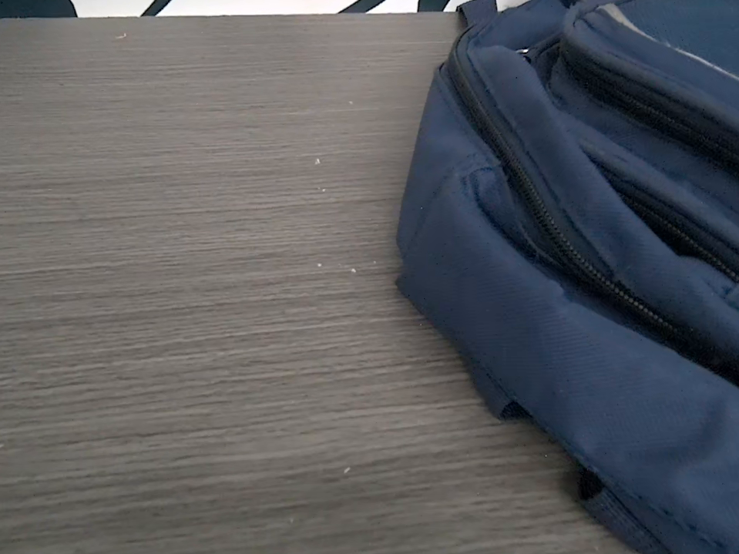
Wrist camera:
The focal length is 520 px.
nearest to cam (the spot at [195, 96]|the spot at [332, 36]): the spot at [195, 96]
nearest to cam (the spot at [148, 495]|the spot at [400, 45]): the spot at [148, 495]
nearest to cam (the spot at [377, 314]|the spot at [45, 549]): the spot at [45, 549]
the spot at [221, 9] depth: 17 inches
